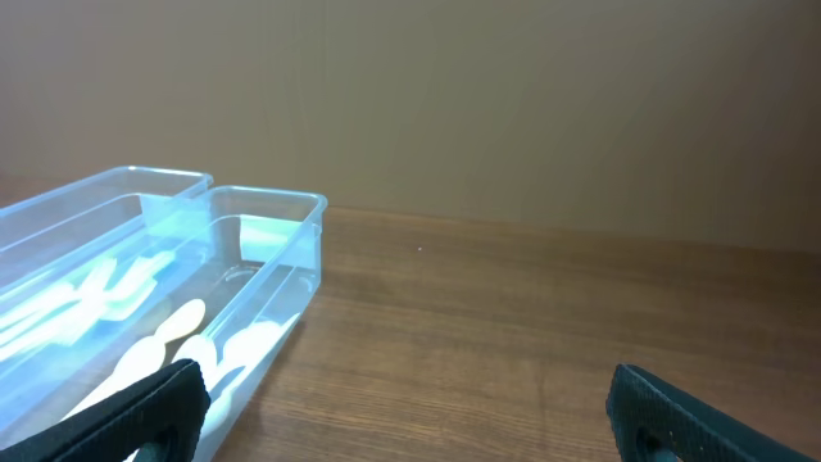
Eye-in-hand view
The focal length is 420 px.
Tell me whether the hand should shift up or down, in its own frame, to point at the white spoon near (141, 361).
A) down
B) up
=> A
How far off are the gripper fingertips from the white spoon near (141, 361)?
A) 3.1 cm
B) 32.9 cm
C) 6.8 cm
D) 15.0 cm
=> B
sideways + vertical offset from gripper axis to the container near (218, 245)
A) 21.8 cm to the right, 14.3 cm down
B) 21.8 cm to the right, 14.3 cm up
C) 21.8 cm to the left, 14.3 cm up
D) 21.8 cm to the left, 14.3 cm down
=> D
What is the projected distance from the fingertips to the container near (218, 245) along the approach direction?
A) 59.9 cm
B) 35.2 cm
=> B
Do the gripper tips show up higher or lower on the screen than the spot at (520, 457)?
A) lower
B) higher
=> B
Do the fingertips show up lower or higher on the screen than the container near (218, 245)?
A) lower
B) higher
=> A
